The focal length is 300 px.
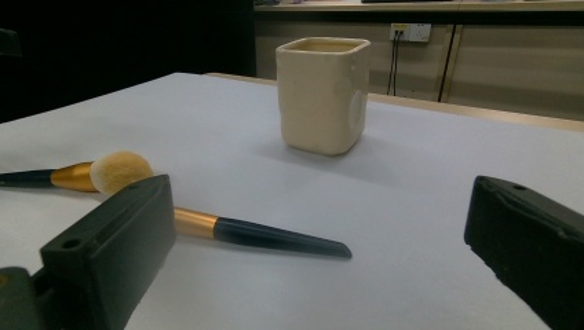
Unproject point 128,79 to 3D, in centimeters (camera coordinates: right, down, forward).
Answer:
(-62.1, -32.7, 113.7)

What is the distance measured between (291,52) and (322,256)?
187 millimetres

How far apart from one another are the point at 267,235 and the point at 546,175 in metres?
0.261

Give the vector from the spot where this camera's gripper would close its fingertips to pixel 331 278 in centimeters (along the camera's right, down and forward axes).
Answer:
(1.6, 6.6, 7.7)

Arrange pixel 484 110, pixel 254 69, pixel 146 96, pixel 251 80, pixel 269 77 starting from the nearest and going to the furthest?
pixel 484 110
pixel 146 96
pixel 251 80
pixel 254 69
pixel 269 77

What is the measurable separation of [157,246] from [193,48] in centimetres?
142.9

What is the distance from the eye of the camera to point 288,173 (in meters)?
0.297

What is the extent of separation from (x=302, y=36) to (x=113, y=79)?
0.971m

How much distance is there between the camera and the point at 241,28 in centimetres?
136.5

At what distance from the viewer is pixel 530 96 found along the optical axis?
1.242 metres

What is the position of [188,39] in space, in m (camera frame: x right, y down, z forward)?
(-0.456, -0.553, 1.313)

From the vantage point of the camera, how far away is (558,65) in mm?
1151

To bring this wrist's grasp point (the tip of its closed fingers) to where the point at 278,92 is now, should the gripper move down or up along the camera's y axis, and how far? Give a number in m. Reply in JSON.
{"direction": "up", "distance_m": 0.082}

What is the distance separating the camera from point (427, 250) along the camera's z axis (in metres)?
0.204

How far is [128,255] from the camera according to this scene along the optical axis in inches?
2.61

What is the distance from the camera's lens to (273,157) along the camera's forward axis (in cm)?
32.7

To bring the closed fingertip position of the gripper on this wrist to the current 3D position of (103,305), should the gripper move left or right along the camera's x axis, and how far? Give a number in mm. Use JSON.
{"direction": "left", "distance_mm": 46}

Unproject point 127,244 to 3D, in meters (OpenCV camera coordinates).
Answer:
(-0.036, 0.018, 0.066)

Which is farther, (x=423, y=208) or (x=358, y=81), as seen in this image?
(x=358, y=81)

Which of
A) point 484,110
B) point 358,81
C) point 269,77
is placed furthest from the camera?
point 269,77

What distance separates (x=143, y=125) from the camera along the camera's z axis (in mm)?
426

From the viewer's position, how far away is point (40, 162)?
0.344 m

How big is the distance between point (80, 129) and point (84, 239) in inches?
17.95

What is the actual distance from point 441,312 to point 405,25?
1435 millimetres

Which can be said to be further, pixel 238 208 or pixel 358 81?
pixel 358 81

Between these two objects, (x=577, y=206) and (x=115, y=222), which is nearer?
(x=115, y=222)

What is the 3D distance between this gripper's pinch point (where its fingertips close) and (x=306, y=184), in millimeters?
168
